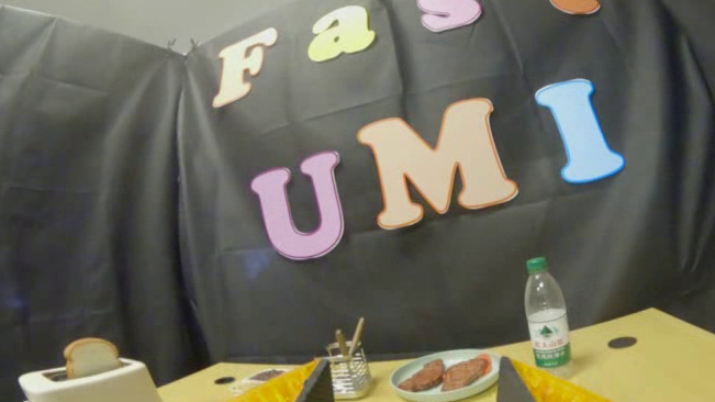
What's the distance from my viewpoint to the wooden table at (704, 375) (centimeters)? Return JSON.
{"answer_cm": 26.3}
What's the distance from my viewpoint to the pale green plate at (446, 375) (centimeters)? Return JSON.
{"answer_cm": 57.2}
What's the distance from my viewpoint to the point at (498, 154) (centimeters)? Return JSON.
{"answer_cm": 88.4}
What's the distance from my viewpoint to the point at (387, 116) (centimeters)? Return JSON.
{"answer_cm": 101.0}
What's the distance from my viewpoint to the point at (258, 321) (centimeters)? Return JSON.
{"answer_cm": 106.0}
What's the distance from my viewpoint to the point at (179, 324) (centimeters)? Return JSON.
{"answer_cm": 102.7}
